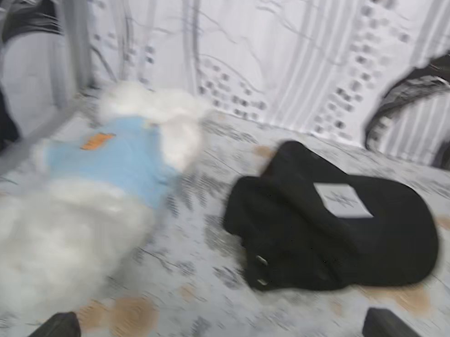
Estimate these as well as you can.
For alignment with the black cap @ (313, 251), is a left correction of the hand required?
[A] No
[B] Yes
A
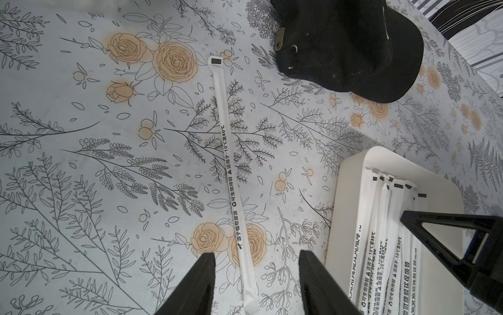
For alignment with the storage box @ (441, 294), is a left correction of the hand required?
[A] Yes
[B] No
B
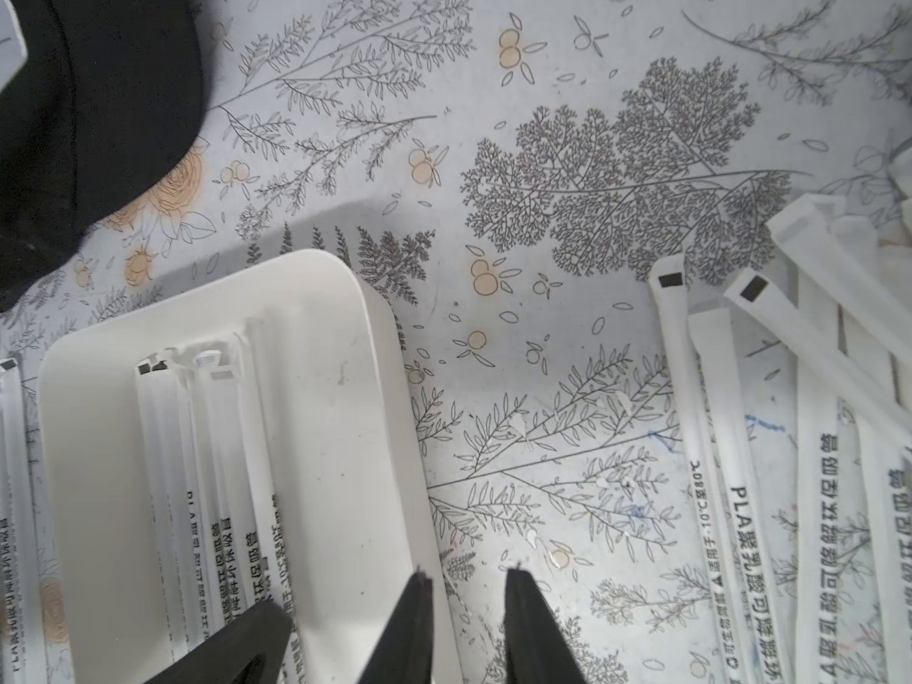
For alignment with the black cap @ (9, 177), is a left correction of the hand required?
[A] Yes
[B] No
A
